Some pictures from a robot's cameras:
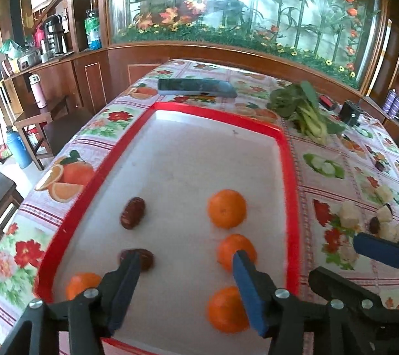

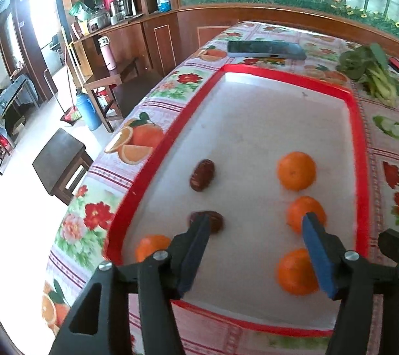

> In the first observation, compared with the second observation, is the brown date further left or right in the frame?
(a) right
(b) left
b
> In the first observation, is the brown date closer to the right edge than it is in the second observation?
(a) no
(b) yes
a
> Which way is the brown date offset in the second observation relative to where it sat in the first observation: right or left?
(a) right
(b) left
a
